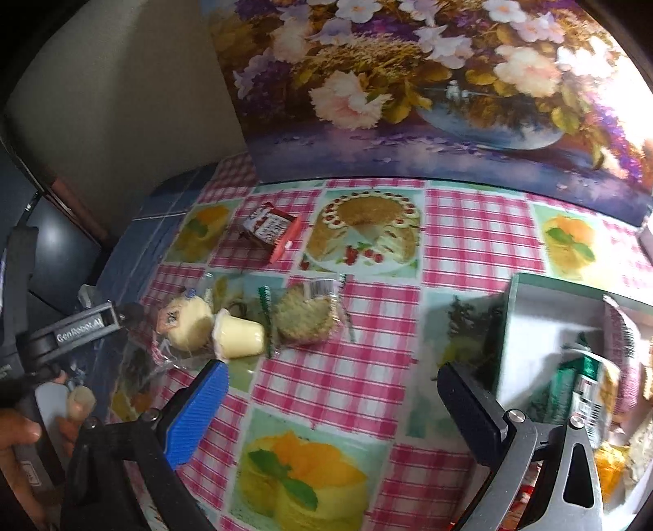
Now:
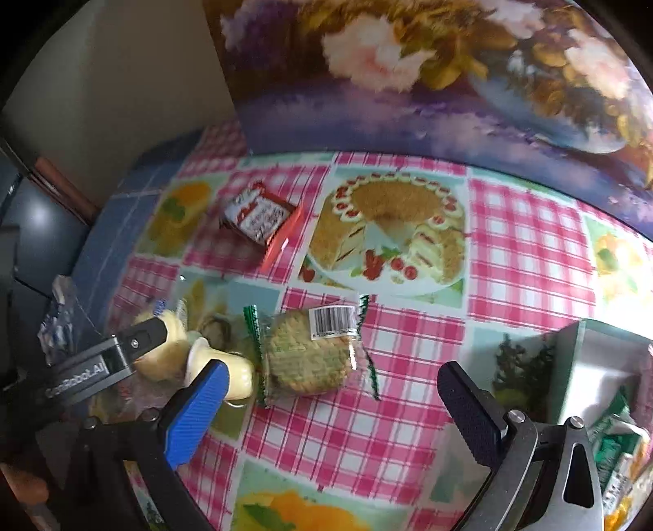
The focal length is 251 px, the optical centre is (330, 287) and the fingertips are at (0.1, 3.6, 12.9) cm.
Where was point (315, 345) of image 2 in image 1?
[308, 305]
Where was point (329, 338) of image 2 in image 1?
[317, 299]
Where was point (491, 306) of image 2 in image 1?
[442, 276]
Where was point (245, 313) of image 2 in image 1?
[259, 292]
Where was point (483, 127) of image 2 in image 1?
[434, 147]
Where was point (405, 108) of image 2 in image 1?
[373, 140]
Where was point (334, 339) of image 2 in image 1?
[321, 300]
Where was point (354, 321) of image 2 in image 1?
[335, 289]
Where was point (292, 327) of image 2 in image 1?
[292, 295]
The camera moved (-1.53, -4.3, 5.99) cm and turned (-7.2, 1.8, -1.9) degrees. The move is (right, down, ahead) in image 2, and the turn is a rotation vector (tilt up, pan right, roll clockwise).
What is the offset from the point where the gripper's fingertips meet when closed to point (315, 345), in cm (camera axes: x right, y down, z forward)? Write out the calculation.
In image 1: (308, 305)
Lens distortion: small
Corrected for the turn = (308, 305) rotated by (7.2, -1.8, 1.9) degrees = (300, 273)
Shift in y = 273 − 345 = -72 px
Pixels from centre = 273 − 287 = -14 px
Depth = (focal length × move down − pixels from centre × move ahead) ÷ shift = (251 × (-4.3) − (-14) × 5.99) ÷ (-72) = (-1079.3 − (-83.86)) ÷ (-72) = -995.44 ÷ (-72) = 13.8 cm
Right of the camera = (x − centre x) × depth ÷ focal length = (315 − 330) × 13.8 ÷ 251 = -0.8 cm
Down from the camera = (y − centre y) × depth ÷ focal length = (345 − 287) × 13.8 ÷ 251 = 3.2 cm
Offset = (right, down, depth) − fingertips = (-0.8, 3.2, 13.8) − (0.1, 3.6, 12.9) = (-0.9, -0.4, 0.9) cm
Would the fingertips close on that exact spot? maybe
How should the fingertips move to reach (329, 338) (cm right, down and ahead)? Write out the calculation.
In image 1: (317, 299)
Lens distortion: small
Corrected for the turn = (317, 299) rotated by (7.2, -1.8, 1.9) degrees = (309, 267)
Shift in y = 267 − 338 = -71 px
Pixels from centre = 267 − 287 = -20 px
Depth = (focal length × move down − pixels from centre × move ahead) ÷ shift = (251 × (-4.3) − (-20) × 5.99) ÷ (-71) = (-1079.3 − (-119.8)) ÷ (-71) = -959.5 ÷ (-71) = 13.5 cm
Right of the camera = (x − centre x) × depth ÷ focal length = (329 − 330) × 13.5 ÷ 251 = -0.1 cm
Down from the camera = (y − centre y) × depth ÷ focal length = (338 − 287) × 13.5 ÷ 251 = 2.7 cm
Offset = (right, down, depth) − fingertips = (-0.1, 2.7, 13.5) − (0.1, 3.6, 12.9) = (-0.2, -0.9, 0.6) cm
Would the fingertips close on that exact spot? maybe
